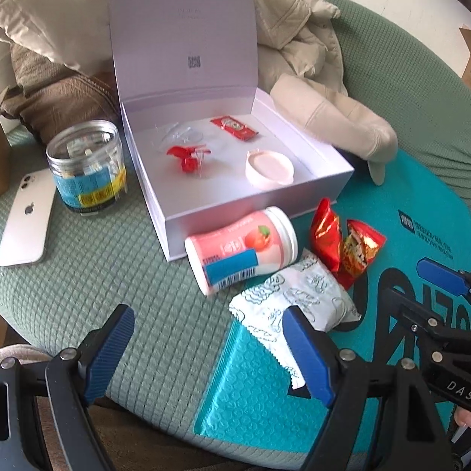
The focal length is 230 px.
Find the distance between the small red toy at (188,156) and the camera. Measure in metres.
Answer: about 0.253 metres
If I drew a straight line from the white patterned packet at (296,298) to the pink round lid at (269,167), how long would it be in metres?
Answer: about 0.164 metres
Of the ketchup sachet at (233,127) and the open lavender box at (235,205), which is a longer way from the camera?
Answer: the ketchup sachet
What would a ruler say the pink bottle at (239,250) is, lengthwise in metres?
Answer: about 0.083 metres
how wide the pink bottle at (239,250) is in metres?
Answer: about 0.045 metres
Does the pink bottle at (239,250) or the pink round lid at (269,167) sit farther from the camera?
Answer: the pink round lid
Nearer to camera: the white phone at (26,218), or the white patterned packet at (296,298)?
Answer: the white patterned packet
